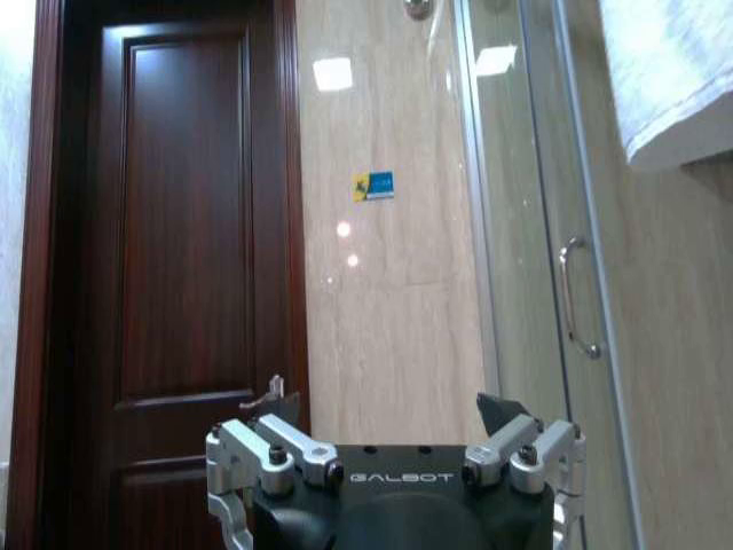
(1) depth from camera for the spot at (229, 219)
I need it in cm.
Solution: 115.8 centimetres
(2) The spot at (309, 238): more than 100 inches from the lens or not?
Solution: nope
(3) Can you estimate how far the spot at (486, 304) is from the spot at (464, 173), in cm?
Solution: 29.3 centimetres
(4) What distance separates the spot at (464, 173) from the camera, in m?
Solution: 1.088 metres
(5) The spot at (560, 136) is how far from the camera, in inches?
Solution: 25.7 inches
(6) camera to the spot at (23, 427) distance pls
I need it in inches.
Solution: 38.2 inches
